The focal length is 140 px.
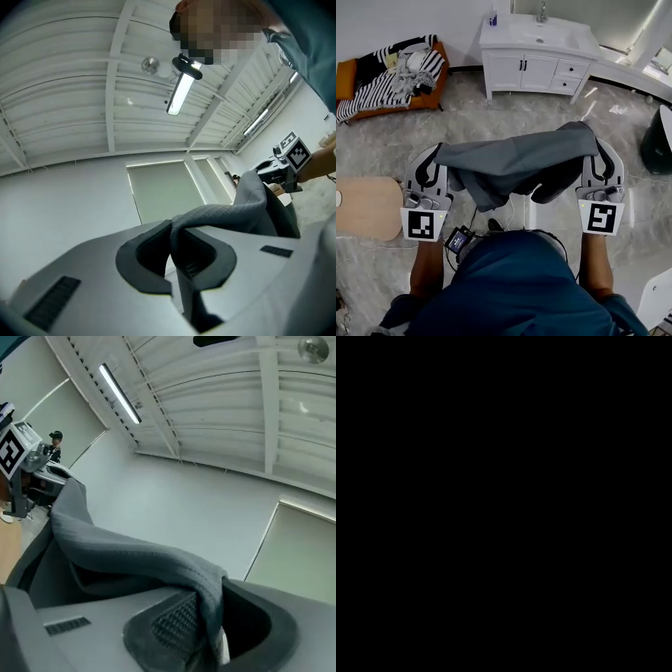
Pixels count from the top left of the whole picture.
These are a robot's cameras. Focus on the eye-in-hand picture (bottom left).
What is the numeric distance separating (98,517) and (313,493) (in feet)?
14.78

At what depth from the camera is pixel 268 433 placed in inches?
44.07

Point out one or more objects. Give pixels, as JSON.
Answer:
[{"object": "cloth", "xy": [120, 557]}]

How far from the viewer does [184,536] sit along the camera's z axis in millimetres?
2019

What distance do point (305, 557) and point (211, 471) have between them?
1989mm

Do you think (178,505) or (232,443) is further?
(178,505)

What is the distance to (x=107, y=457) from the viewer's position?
12.980ft

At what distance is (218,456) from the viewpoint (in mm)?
2195

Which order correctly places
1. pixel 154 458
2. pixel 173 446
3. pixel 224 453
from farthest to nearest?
pixel 154 458 → pixel 173 446 → pixel 224 453

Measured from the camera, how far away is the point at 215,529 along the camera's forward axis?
5.843ft

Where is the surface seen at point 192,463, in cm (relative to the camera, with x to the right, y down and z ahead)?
(47.0, -82.3, 275.8)

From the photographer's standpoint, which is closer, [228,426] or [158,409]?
[228,426]

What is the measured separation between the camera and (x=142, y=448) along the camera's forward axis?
13.241ft

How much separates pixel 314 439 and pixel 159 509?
250.5cm

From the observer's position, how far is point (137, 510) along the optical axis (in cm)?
295.2

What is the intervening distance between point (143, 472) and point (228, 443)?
225.7 cm

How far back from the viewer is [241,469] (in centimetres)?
183.8

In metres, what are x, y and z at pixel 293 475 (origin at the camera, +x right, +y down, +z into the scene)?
(1.554, -0.410, 1.272)
